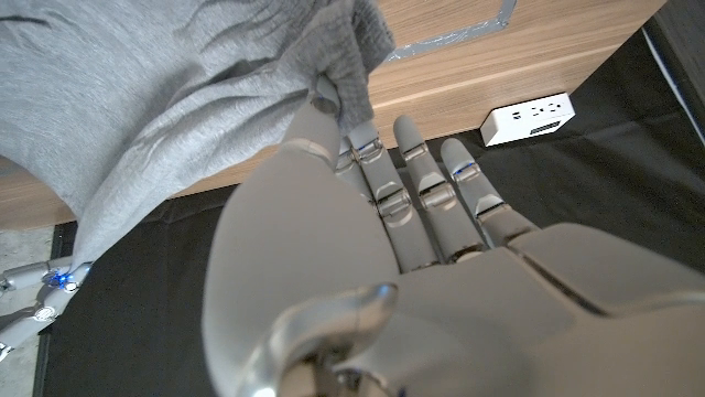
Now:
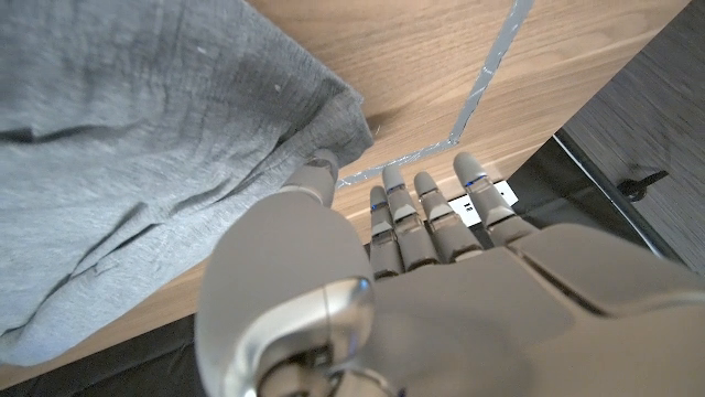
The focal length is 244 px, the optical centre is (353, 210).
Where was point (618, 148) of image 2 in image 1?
out of view
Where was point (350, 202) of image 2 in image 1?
[399, 82]
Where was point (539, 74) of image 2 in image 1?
out of view
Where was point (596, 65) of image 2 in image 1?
out of view
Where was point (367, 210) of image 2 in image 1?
[413, 96]
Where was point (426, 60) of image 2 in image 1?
out of view
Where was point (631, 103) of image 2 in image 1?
out of view
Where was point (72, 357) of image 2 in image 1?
[192, 190]
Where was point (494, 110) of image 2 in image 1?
out of view
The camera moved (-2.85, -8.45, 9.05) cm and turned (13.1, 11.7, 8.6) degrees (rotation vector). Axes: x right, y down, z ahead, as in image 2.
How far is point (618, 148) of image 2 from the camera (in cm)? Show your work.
Match in image 1: out of view, so can't triangulate
Depth by eye ≈ 104.7 cm
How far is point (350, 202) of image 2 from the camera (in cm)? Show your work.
Match in image 1: (399, 82)
Lens distortion: small, but non-square pixels can throw off triangulation
Depth by eye ≈ 32.5 cm
